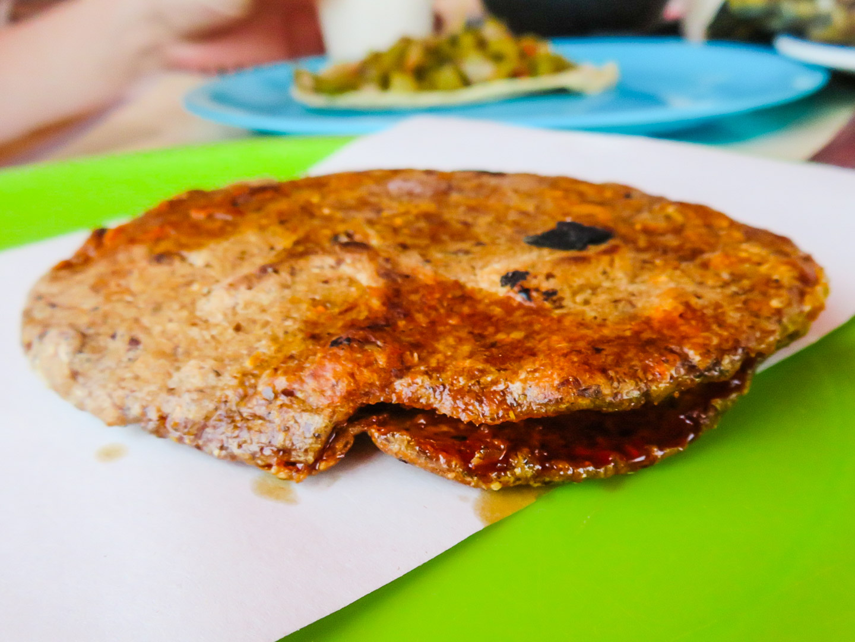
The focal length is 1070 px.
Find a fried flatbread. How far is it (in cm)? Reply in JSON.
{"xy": [406, 308], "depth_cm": 16.9}
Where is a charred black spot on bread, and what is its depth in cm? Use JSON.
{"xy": [569, 236], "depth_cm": 18.3}
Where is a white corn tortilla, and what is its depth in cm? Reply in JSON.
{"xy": [470, 93], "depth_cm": 38.8}
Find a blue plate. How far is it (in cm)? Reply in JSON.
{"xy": [631, 104], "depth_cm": 36.0}
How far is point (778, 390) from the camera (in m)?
0.175
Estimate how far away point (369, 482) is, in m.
0.162
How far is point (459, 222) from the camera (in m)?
0.193
